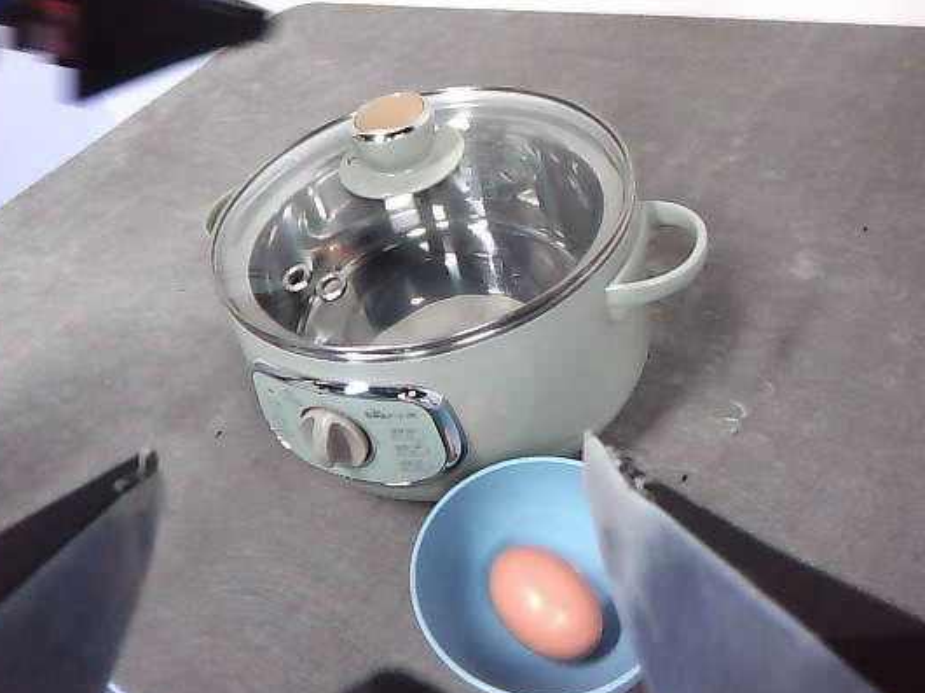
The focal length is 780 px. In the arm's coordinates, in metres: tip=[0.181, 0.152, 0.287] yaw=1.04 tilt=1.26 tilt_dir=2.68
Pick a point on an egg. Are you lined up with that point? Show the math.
Egg: pixel (545, 601)
Where the gripper would land, going straight down: below the image
Offset right in the image ≈ 0.030 m
Offset up in the image ≈ 0.107 m
Image right, in the arm's axes = (cos(yaw), sin(yaw)) = (cos(1.04), sin(1.04)) = (0.506, 0.862)
Image up, in the arm's axes = (-sin(yaw), cos(yaw)) = (-0.862, 0.506)
Move = offset right × image right + offset up × image up = 0.030 × (0.506, 0.862) + 0.107 × (-0.862, 0.506) = (-0.077, 0.080) m
New position = tip + move = (0.181, 0.152) + (-0.077, 0.080) = (0.104, 0.232) m
Distance to move = √((-0.077)² + 0.080²) = 0.111 m
Lined up (within 0.02 m)? 0.111 ≥ 0.02, so no
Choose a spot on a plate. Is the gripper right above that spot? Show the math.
Plate: pixel (437, 548)
Where the gripper would land, going straight down: below the image
Offset right in the image ≈ -0.017 m
Offset up in the image ≈ 0.137 m
Image right, in the arm's axes = (cos(yaw), sin(yaw)) = (cos(1.04), sin(1.04)) = (0.506, 0.862)
Image up, in the arm's axes = (-sin(yaw), cos(yaw)) = (-0.862, 0.506)
Move = offset right × image right + offset up × image up = -0.017 × (0.506, 0.862) + 0.137 × (-0.862, 0.506) = (-0.127, 0.055) m
New position = tip + move = (0.181, 0.152) + (-0.127, 0.055) = (0.054, 0.207) m
Distance to move = √((-0.127)² + 0.055²) = 0.138 m
Lined up (within 0.02 m)? 0.138 ≥ 0.02, so no
